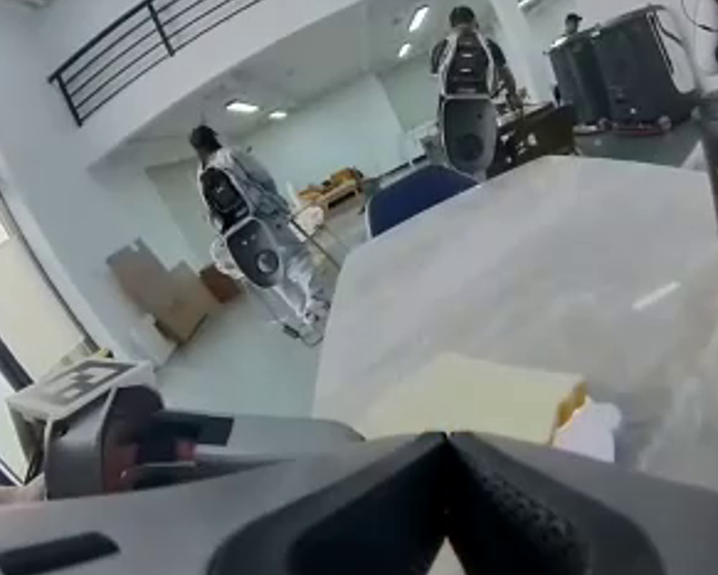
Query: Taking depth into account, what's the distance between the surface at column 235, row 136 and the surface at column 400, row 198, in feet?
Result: The estimated distance from the surface at column 400, row 198 to the surface at column 235, row 136 is 16.2 ft.
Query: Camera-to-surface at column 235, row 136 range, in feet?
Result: The range from the camera to the surface at column 235, row 136 is 17.1 ft.
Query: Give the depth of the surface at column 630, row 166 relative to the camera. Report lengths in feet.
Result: The surface at column 630, row 166 sits 1.9 ft from the camera.
